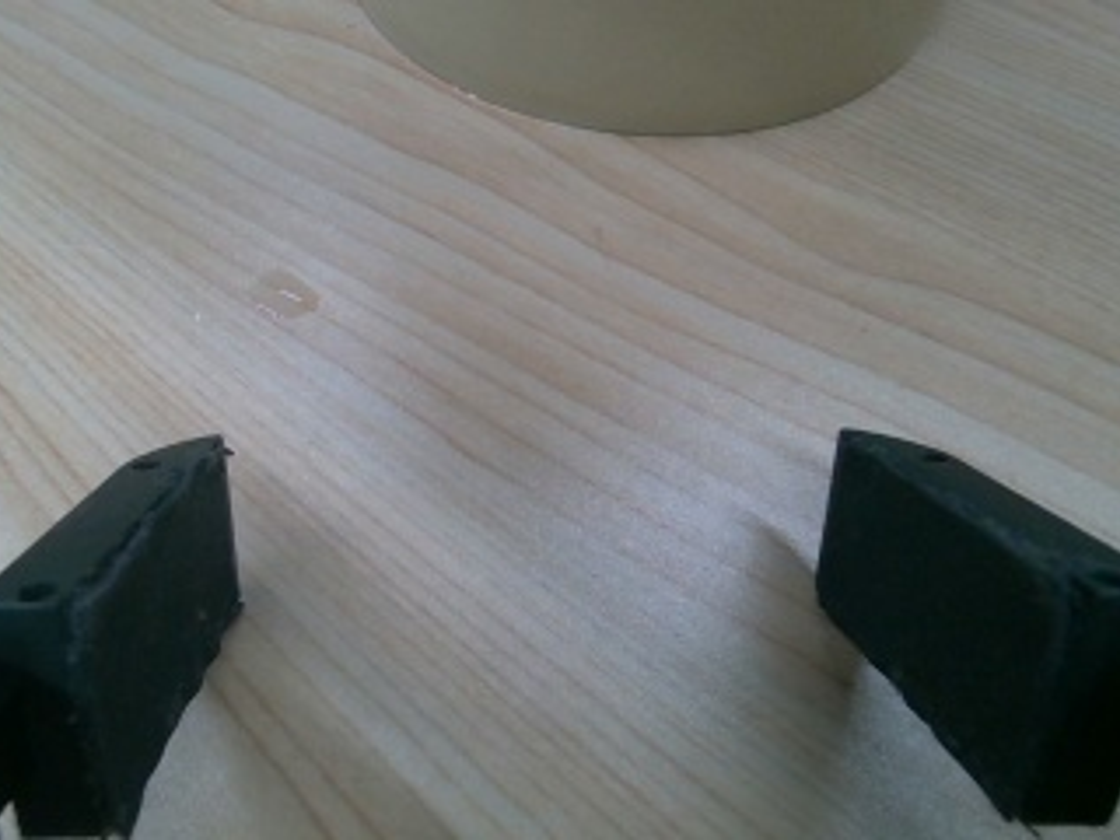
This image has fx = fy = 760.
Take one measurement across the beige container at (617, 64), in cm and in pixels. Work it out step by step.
Actual size ≈ 9.4 cm
Opposite edges: (421, 66), (901, 66)
Size in the image = 901 - 421 = 480 px
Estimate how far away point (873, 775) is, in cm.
9.1
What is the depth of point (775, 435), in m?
0.113
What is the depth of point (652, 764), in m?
0.092
